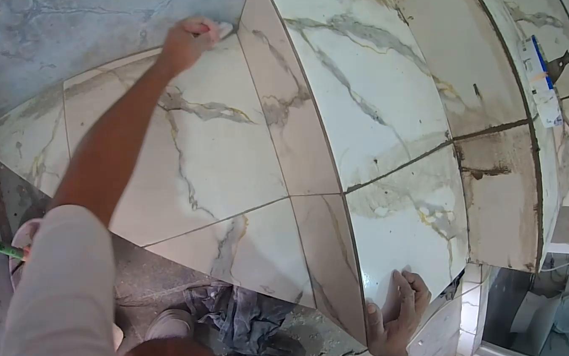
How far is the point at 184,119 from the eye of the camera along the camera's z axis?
451 mm

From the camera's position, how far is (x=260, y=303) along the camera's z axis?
563 millimetres

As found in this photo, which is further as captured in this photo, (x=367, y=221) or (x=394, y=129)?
(x=394, y=129)

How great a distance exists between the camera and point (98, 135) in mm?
240

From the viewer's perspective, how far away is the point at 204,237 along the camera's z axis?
0.45m

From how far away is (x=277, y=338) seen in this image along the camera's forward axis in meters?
0.58

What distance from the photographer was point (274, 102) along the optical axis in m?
0.45

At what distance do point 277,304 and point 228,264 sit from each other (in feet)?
0.69

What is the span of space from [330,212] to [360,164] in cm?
8.4

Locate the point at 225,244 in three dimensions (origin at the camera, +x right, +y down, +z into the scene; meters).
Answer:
(-0.107, 0.123, 0.460)

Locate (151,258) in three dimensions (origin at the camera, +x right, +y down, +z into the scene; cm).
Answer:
(-29.7, 18.6, 51.6)

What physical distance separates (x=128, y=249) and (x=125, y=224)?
0.14 m

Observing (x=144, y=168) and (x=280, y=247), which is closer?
(x=144, y=168)

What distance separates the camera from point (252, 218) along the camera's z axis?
1.577ft

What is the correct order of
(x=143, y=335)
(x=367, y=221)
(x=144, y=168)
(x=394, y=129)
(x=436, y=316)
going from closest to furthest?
(x=367, y=221) → (x=394, y=129) → (x=144, y=168) → (x=143, y=335) → (x=436, y=316)

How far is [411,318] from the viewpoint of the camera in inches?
12.07

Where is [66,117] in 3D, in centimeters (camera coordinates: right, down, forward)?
(-42.3, -12.4, 36.5)

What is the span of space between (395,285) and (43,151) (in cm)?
68.1

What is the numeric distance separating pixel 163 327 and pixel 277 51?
1.982 feet

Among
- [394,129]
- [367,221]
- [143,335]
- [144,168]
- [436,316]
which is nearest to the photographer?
[367,221]

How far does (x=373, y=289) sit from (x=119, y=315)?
56.9 cm

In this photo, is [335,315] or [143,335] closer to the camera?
[335,315]

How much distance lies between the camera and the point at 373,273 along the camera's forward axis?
0.34 m
